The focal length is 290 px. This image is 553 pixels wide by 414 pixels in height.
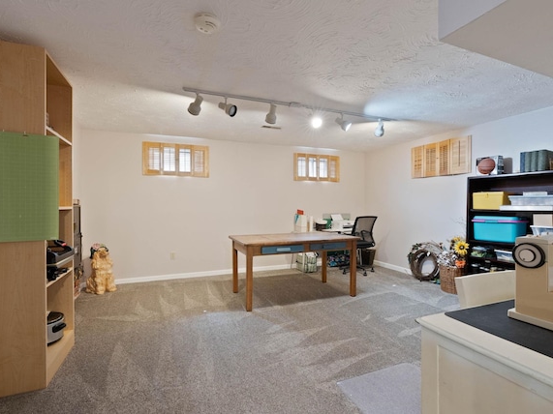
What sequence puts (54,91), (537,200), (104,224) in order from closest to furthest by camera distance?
(54,91)
(537,200)
(104,224)

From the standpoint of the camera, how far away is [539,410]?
30.1 inches

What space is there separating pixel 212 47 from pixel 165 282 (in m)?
3.57

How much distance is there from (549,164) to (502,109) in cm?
78

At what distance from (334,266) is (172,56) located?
14.6 ft

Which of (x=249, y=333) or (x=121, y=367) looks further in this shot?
(x=249, y=333)

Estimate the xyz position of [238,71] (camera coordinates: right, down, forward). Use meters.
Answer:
(-0.31, -1.12, 2.35)

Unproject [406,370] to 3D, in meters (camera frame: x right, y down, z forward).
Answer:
(0.95, 1.20, 2.11)

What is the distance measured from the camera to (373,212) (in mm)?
5889

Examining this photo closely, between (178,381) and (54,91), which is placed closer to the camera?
(178,381)

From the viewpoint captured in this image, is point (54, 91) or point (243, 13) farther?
point (54, 91)

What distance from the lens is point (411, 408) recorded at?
1.73m

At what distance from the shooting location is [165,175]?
4605 millimetres

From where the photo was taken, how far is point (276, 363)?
2.24 metres

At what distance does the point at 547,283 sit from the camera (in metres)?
1.04

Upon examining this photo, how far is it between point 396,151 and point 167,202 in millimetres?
4130

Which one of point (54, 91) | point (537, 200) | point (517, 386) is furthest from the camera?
point (537, 200)

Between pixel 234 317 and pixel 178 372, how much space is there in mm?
1043

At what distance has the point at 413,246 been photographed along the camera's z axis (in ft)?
15.6

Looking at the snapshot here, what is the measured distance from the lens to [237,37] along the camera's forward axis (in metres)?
1.87

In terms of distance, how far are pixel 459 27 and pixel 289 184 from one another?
4.44 metres

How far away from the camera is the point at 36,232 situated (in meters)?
1.86

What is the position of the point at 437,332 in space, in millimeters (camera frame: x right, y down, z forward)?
(570, 445, 1022)
